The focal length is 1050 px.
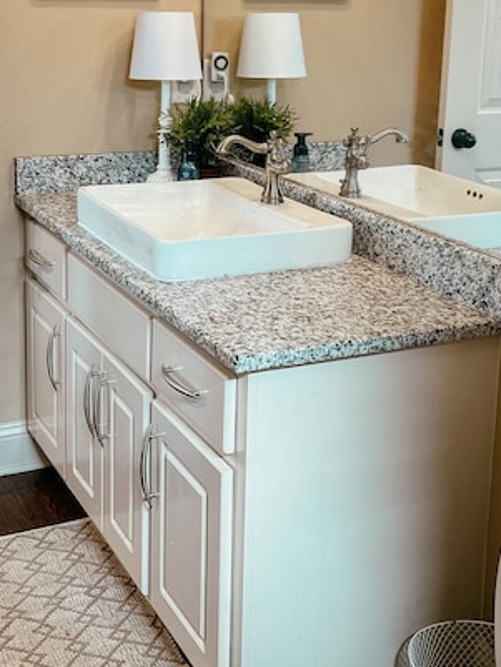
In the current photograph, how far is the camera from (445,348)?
1945 mm

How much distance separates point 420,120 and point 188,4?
112cm

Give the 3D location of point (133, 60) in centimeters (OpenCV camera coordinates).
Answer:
(-32, -75, 283)

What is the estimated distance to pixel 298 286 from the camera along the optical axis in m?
2.13

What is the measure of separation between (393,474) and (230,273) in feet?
1.70

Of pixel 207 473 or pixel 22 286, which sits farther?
pixel 22 286

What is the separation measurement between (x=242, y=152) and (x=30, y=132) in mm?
591

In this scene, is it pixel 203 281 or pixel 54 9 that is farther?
pixel 54 9

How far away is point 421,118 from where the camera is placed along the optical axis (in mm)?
2120

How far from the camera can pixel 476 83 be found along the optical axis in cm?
195

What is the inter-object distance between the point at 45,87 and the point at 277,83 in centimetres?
66

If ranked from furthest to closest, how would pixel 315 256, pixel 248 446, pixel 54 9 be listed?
1. pixel 54 9
2. pixel 315 256
3. pixel 248 446

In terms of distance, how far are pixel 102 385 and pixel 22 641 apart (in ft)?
1.88

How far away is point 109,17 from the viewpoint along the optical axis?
2870 mm

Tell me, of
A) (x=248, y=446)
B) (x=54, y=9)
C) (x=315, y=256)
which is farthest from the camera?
(x=54, y=9)

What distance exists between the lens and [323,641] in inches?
79.1

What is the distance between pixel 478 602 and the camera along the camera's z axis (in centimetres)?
215

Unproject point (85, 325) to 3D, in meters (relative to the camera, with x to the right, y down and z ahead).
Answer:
(-0.39, -0.02, 2.53)

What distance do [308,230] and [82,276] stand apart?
601 millimetres

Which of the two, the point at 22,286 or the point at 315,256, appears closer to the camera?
the point at 315,256

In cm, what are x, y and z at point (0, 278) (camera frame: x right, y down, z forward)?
(-71, -16, 299)

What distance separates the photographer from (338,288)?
212 cm

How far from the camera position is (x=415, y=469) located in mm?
2006
